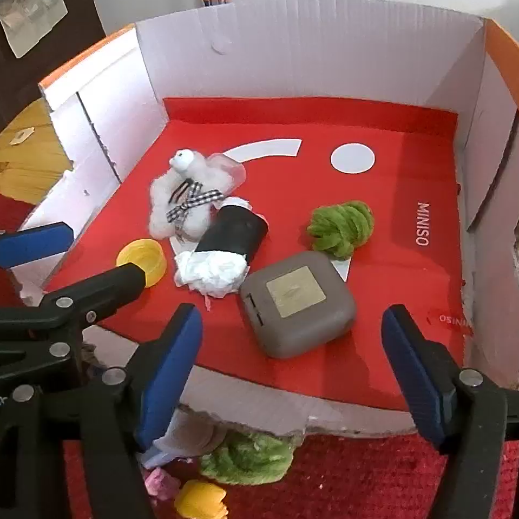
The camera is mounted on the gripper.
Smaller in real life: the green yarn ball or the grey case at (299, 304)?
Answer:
The green yarn ball
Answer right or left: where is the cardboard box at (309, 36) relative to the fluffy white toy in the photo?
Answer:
Right
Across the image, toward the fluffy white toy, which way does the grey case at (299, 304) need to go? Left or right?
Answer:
Left
